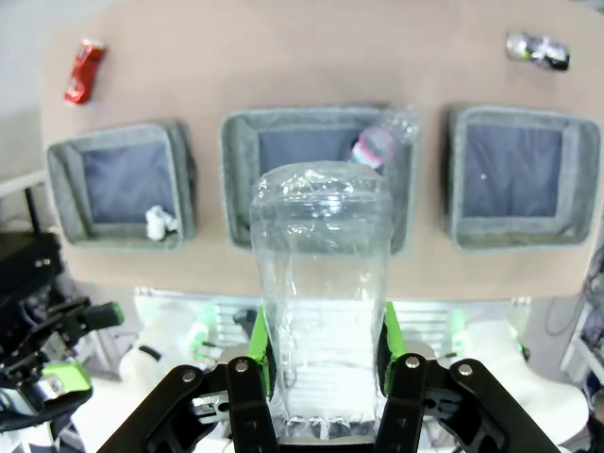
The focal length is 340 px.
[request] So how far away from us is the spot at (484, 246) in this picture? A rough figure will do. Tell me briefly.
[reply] The spot at (484, 246) sits 20 inches from the camera.
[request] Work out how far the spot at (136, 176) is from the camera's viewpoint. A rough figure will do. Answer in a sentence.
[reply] The camera is separated from the spot at (136, 176) by 24 inches.
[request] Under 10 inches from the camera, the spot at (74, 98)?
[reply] no
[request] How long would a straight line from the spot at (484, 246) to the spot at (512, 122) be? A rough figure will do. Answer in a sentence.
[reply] The vector from the spot at (484, 246) to the spot at (512, 122) has a length of 9 inches.
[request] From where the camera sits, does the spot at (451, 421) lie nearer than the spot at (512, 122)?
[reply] yes
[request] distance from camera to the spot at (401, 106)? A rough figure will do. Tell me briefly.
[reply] The spot at (401, 106) is at a depth of 20 inches.
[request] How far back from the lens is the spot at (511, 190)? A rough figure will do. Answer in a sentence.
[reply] In this image, the depth of the spot at (511, 190) is roughly 21 inches.
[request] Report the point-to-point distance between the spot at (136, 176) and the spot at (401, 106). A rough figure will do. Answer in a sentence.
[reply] The actual distance between the spot at (136, 176) and the spot at (401, 106) is close to 19 inches.
